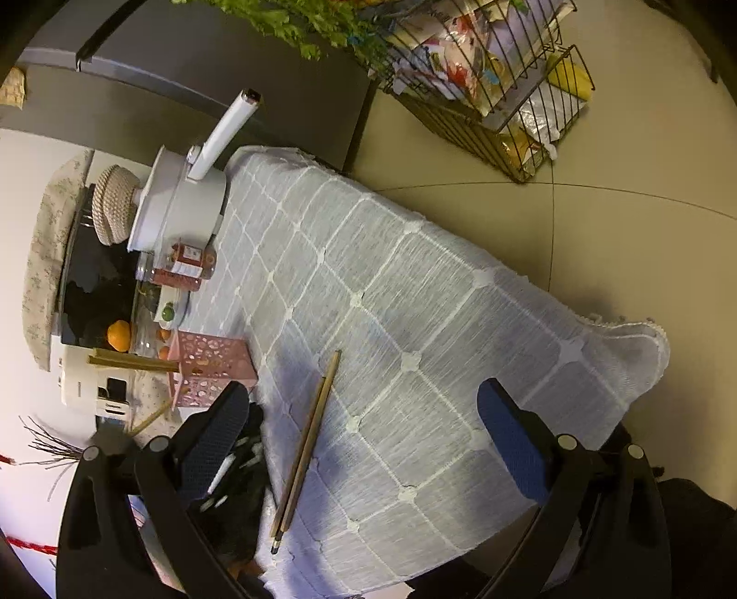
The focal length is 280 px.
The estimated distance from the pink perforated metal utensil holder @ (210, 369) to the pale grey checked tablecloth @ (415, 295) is 24 centimetres.
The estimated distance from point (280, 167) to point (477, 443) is 41 centimetres.
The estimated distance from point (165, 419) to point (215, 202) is 68 centimetres.
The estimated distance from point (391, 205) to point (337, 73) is 71 centimetres.
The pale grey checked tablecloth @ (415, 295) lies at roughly 19 centimetres from the camera.
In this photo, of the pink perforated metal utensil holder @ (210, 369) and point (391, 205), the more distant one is the pink perforated metal utensil holder @ (210, 369).
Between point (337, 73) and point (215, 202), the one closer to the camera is point (215, 202).
